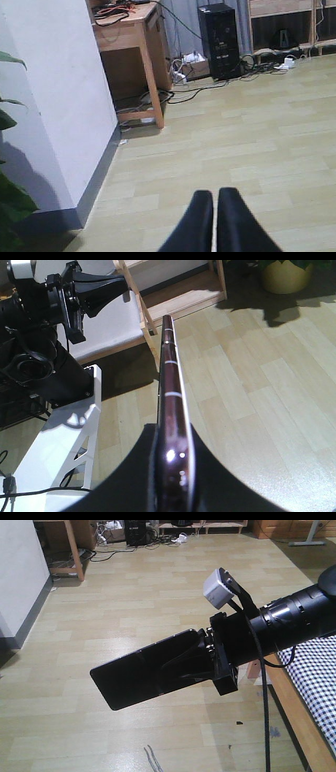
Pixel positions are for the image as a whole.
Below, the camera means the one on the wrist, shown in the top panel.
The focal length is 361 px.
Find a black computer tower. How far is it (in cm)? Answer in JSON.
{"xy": [219, 41], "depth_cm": 303.6}
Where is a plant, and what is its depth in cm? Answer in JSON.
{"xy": [1, 182], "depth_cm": 101.9}
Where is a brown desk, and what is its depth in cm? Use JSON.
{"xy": [132, 29], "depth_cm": 217.6}
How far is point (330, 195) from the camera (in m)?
1.56
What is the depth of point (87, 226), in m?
1.58
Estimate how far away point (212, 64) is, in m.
3.13
